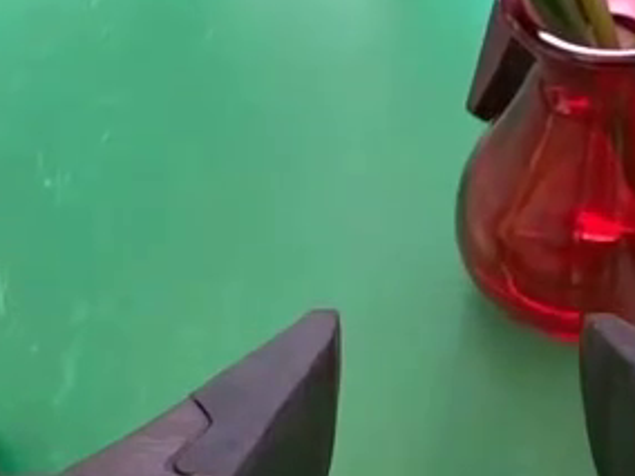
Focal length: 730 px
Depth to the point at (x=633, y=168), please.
149 millimetres, roughly.
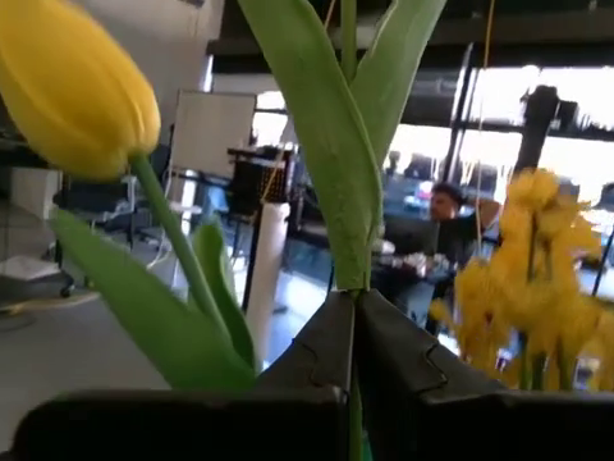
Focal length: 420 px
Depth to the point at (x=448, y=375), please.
60 millimetres, roughly.
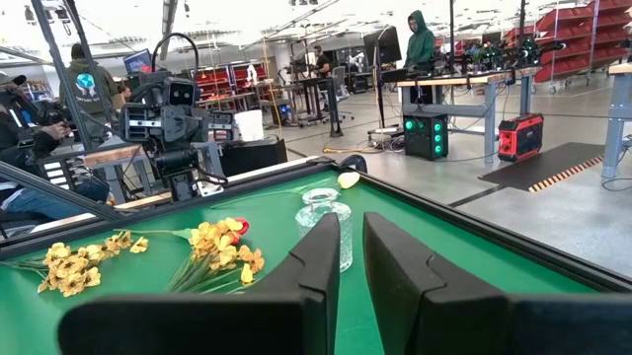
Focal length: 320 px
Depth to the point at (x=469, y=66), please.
3393 millimetres, roughly.
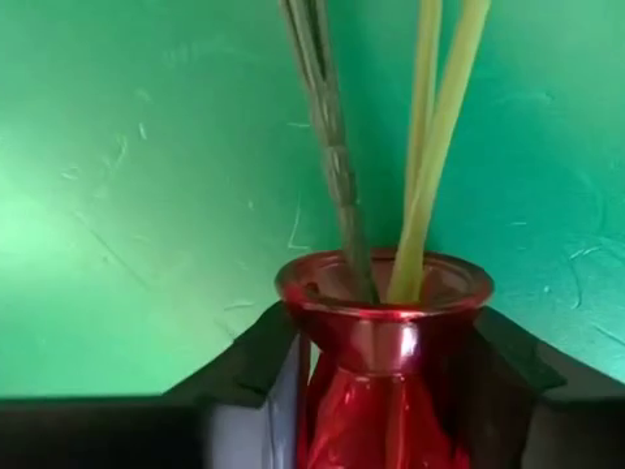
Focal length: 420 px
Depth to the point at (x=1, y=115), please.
122 millimetres, roughly.
